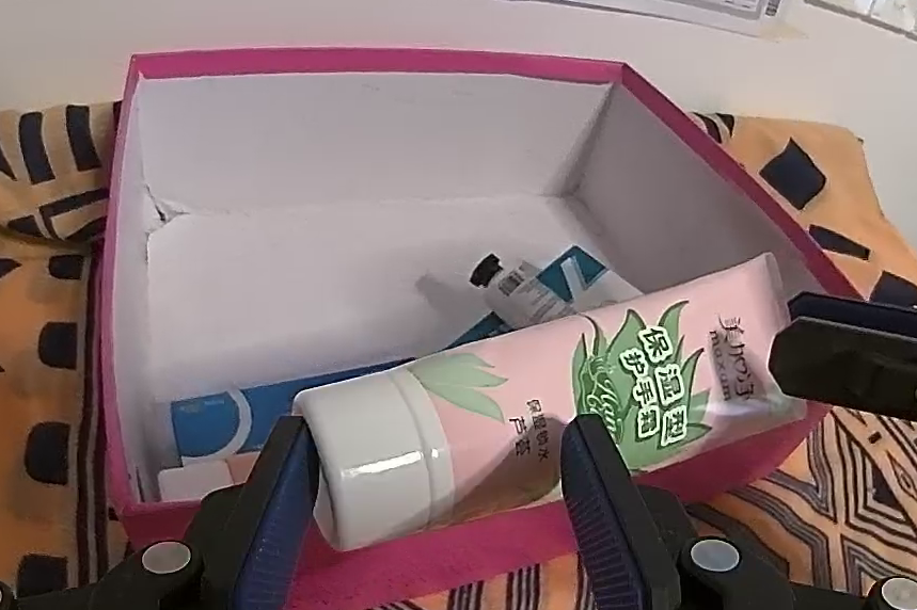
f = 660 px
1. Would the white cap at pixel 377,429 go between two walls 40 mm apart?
yes
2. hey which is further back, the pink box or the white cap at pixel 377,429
pink box
